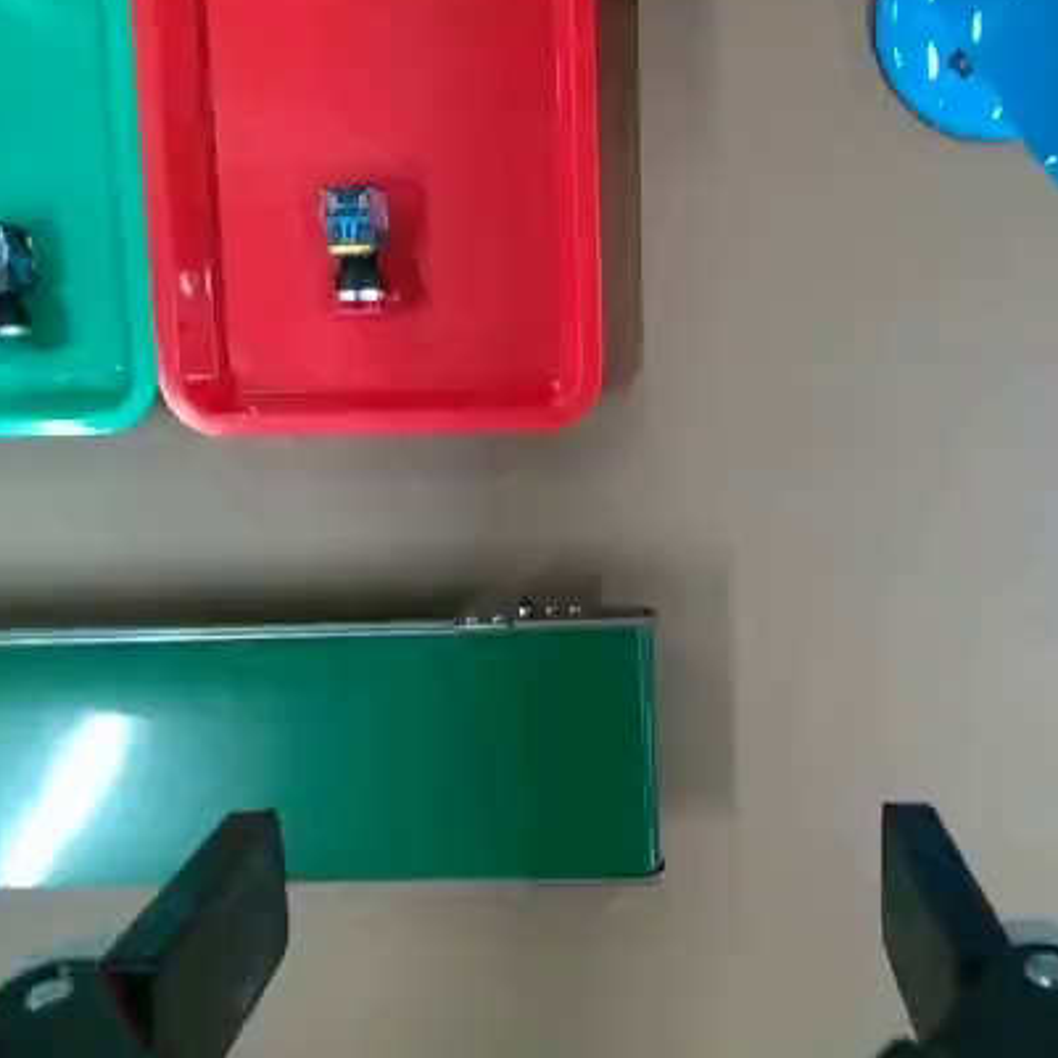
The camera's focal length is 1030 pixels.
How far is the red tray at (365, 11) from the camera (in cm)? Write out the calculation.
Physical size: about 25.7 cm
Edge pixels: (148, 142), (594, 132)
Size in pixels = sqrt((594 - 148)^2 + (142 - 132)^2) = 446 px
Depth = focal length * physical size / size in pixels = 1030 * 25.7 / 446 = 59.4 cm
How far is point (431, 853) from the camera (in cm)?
59.3
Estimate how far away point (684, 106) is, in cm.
60.9
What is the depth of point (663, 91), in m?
0.61
